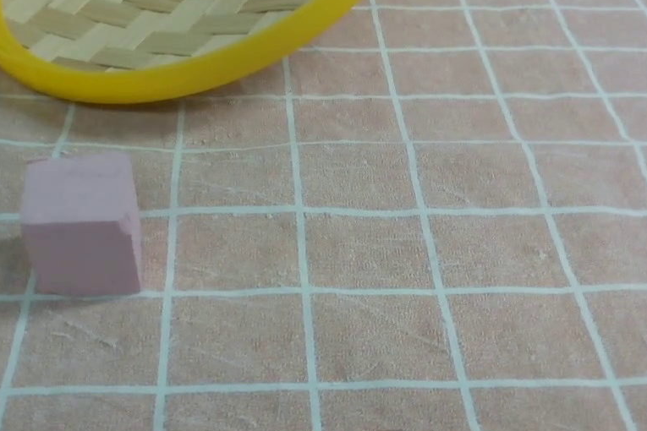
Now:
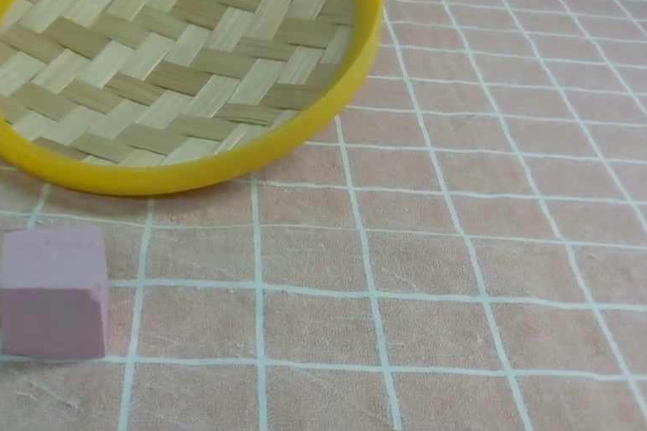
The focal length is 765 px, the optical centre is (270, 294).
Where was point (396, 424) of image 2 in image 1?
[452, 352]
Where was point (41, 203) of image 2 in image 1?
[65, 132]
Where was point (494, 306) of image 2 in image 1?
[557, 217]
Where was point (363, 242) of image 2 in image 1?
[410, 155]
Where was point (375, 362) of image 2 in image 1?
[428, 284]
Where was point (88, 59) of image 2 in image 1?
out of view
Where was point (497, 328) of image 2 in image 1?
[561, 241]
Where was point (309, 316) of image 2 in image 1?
[354, 238]
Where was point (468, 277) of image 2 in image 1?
[528, 187]
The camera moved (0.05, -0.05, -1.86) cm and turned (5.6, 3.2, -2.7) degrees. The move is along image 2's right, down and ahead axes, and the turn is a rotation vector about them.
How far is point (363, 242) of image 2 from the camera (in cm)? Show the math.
Same point in image 1: (410, 155)
Lens distortion: small
With the camera's turn undone = (410, 155) rotated by (-5.6, -3.2, 2.7) degrees = (369, 238)
Disparity in x = 369 - 363 = 6 px, too small to triangulate
Depth ≈ 34.4 cm
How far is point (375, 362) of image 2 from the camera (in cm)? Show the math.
Same point in image 1: (428, 284)
Lens distortion: small
With the camera's turn undone = (428, 284) rotated by (-5.6, -3.2, 2.7) degrees = (383, 365)
Disparity in x = 383 - 375 = 8 px, too small to triangulate
Depth ≈ 29.1 cm
